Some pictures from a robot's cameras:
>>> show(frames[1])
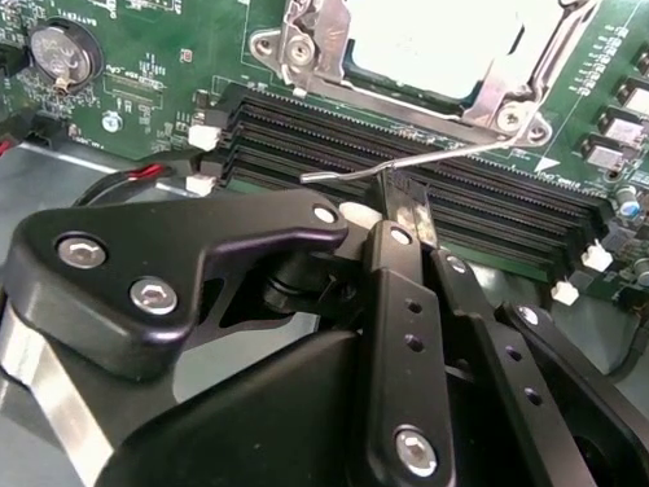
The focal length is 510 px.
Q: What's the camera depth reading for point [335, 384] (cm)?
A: 7.8 cm
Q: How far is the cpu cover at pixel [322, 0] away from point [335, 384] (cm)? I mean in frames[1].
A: 11.3 cm
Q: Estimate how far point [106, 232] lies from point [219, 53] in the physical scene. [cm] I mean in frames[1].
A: 10.7 cm
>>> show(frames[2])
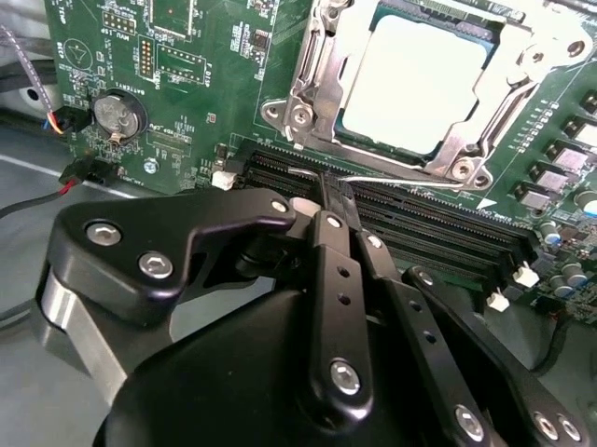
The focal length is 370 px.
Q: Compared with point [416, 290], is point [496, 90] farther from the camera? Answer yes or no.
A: Yes
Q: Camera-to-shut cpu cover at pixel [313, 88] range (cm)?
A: 14.1 cm
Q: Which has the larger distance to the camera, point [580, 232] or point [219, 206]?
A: Point [580, 232]
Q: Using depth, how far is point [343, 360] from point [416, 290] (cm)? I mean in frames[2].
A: 4.5 cm
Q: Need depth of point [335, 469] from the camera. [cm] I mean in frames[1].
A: 6.5 cm
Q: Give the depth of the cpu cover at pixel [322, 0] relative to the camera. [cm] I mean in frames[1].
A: 14.5 cm
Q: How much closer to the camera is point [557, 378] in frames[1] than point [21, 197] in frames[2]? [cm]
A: 7.0 cm
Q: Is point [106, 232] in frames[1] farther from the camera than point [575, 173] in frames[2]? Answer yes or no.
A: No
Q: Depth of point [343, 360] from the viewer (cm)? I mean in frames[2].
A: 6.7 cm
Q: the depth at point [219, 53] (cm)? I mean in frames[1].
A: 16.9 cm
